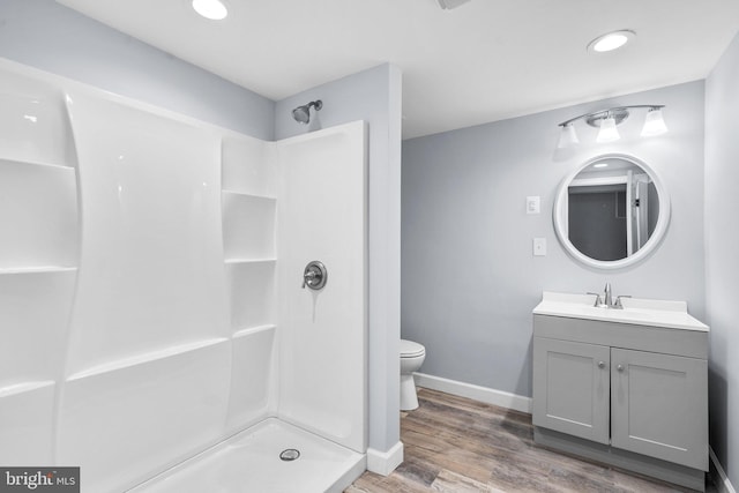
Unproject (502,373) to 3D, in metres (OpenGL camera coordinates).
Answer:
(1.07, -1.02, -2.79)

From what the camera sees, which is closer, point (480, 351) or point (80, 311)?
point (80, 311)

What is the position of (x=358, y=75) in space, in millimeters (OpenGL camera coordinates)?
(-66, 1023, -2074)

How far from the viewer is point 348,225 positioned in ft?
6.69

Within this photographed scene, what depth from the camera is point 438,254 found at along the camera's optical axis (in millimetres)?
3141

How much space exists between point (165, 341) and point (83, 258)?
1.83ft

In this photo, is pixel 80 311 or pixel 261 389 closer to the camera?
pixel 80 311

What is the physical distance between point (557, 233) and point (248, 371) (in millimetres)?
2362

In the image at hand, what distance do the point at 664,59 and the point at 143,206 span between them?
112 inches

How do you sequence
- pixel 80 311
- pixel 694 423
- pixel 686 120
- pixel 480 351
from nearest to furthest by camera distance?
pixel 80 311, pixel 694 423, pixel 686 120, pixel 480 351

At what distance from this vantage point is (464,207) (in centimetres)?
300

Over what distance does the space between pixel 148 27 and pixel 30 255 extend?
1.17 m

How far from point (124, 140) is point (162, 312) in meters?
0.86

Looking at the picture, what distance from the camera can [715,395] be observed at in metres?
1.90

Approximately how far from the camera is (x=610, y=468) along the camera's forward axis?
6.52 ft

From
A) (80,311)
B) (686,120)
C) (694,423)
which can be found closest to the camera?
(80,311)

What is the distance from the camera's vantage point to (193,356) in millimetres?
1872

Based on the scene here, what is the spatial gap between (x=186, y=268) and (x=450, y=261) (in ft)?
6.86

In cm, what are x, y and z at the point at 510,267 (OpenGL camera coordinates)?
(113, -17, -277)

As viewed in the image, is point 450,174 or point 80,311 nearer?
point 80,311

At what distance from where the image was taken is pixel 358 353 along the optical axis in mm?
1981

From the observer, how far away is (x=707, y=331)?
1.77 m

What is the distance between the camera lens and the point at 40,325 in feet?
4.60
